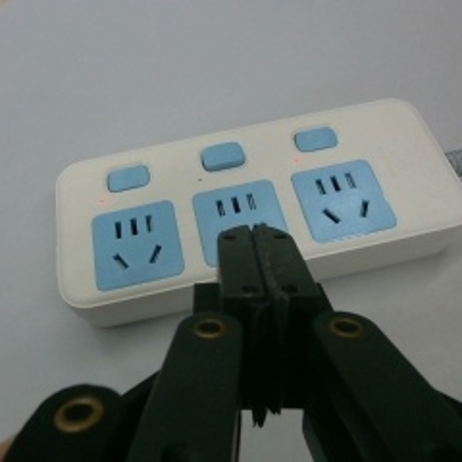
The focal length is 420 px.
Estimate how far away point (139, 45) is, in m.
0.271
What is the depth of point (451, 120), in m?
0.227
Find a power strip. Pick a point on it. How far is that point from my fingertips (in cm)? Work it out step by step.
Where the fingertips would meet: at (253, 259), depth: about 11.4 cm
Power strip: at (337, 176), depth: about 17.6 cm
Ahead = object depth - fingertip depth = 17.6 - 11.4 = 6.2 cm
Right of the fingertips: about 4.1 cm
Down from the fingertips: about -3.1 cm
Total distance = sqrt(ahead^2 + right^2 + down^2) = sqrt(6.2^2 + 4.1^2 + (-3.1)^2) = 8.1 cm
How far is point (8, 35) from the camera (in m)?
0.284
